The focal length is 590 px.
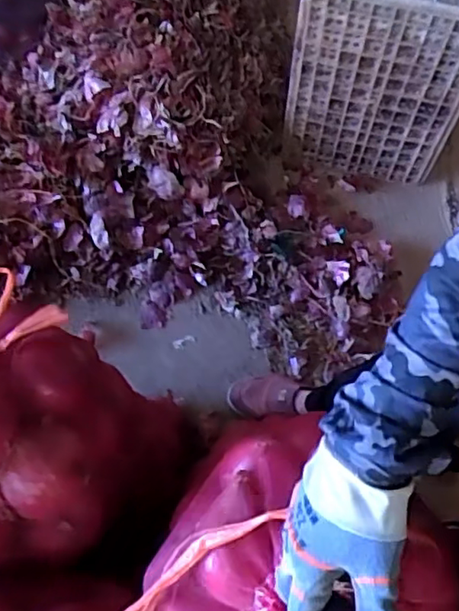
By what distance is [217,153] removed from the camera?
1.287 meters

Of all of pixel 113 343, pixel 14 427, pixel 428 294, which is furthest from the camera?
pixel 113 343

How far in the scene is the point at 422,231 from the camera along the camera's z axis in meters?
1.386

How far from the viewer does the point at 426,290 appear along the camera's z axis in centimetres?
35.1

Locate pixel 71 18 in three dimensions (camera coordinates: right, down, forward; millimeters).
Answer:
(-379, -689, 1377)

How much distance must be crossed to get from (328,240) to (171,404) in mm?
516

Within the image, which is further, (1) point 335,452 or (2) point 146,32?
(2) point 146,32

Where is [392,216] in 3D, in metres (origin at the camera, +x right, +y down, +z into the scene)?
(0.403, -0.220, 1.413)

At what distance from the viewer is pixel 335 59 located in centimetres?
112.1

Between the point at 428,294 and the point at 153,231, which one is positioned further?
the point at 153,231

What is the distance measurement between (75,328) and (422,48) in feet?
2.877

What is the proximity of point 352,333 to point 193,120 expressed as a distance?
577mm

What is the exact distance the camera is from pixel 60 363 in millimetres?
611

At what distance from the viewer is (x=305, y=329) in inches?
49.98

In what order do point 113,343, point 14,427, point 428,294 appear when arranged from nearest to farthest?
point 428,294, point 14,427, point 113,343

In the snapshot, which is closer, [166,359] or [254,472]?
[254,472]

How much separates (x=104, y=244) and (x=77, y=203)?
0.122m

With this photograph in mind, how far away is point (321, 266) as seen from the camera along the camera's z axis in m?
1.312

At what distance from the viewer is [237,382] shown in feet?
4.047

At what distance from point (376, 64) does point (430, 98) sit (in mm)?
136

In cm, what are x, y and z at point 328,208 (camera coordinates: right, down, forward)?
(24.0, -23.7, 139.6)

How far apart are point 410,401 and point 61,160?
1180 mm

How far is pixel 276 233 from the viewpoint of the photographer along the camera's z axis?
134.0cm
